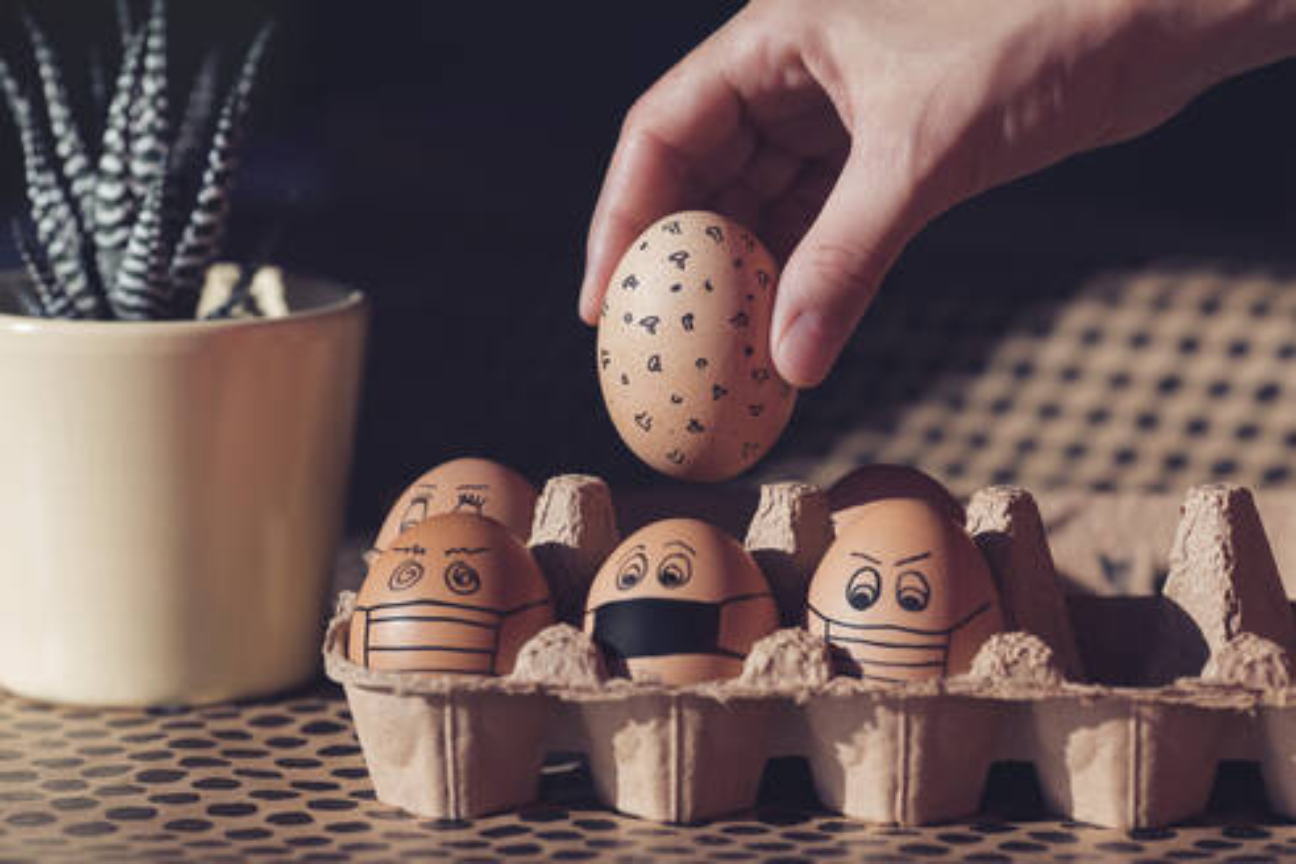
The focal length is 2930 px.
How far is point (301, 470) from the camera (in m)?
0.706
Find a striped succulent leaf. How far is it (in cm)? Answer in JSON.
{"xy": [217, 180], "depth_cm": 72.5}
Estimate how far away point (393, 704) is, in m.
0.610
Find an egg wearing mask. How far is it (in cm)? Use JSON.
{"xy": [449, 599], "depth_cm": 61.1}
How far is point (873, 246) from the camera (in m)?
0.659
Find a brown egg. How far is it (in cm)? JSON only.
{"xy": [694, 349], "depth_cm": 65.4}
